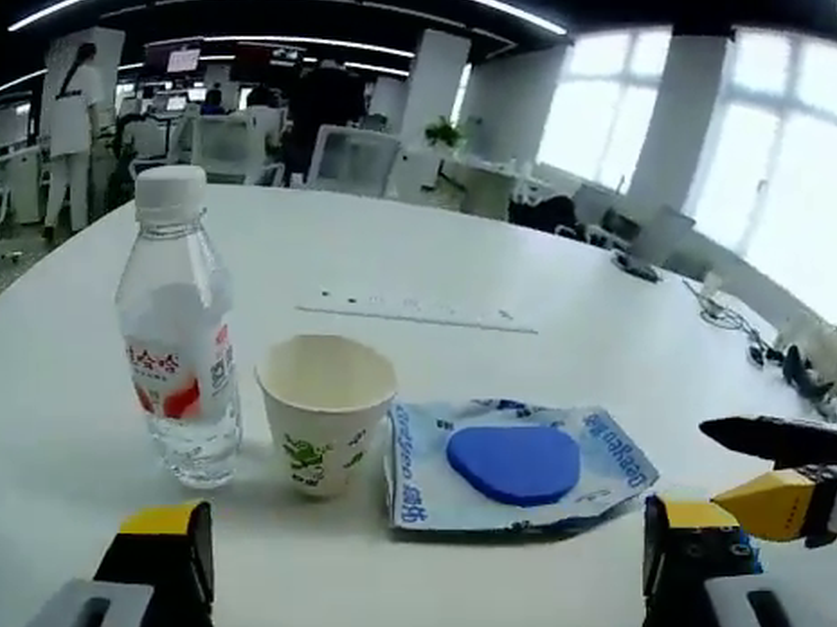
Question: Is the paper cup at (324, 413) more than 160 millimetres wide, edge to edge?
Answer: nope

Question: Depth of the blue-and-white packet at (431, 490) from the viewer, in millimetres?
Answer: Close to 232 millimetres.

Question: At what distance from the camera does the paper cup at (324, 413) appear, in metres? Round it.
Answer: Depth: 0.17 metres.

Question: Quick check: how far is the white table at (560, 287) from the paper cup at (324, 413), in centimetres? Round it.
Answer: Close to 58 centimetres.

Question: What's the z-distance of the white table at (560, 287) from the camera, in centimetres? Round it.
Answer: The white table at (560, 287) sits about 65 centimetres away.

